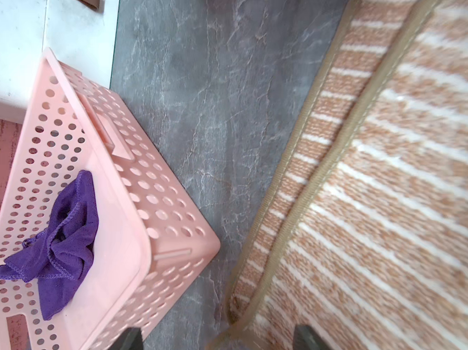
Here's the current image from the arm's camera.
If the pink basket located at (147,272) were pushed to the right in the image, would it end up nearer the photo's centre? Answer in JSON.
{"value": "yes"}
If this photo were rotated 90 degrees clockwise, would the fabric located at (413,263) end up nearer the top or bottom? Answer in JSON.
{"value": "bottom"}
